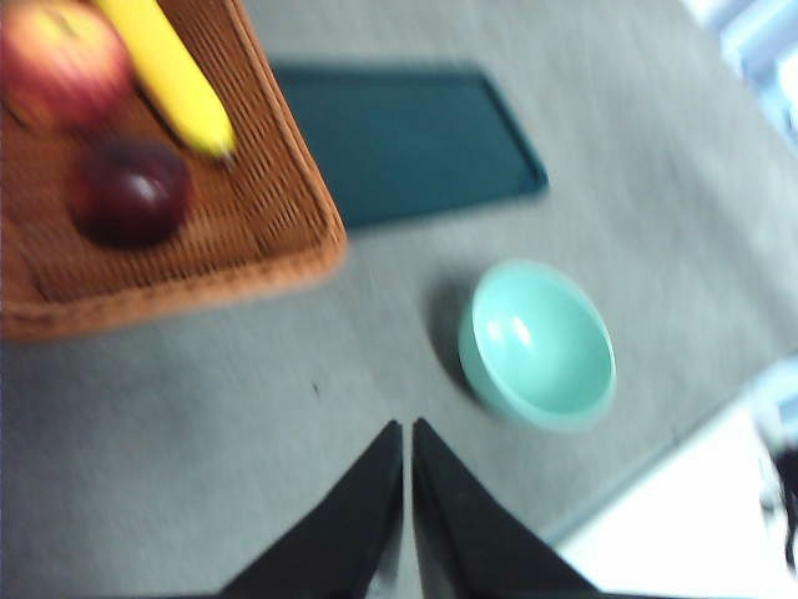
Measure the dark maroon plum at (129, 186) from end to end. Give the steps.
Real size ≈ 5.9 cm
Endpoints: (120, 247), (137, 137)
Size in pixels = √((137 - 120)² + (247 - 137)²) = 111 px
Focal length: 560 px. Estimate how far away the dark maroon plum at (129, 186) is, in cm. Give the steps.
Distance = focal length × real size / size in pixels = 560 × 5.9 / 111 = 29.8 cm
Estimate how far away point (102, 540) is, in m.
0.28
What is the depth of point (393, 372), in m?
0.39
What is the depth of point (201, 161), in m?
0.38
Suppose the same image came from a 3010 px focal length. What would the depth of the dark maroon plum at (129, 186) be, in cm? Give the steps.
Distance = focal length × real size / size in pixels = 3010 × 5.9 / 111 = 160.0 cm
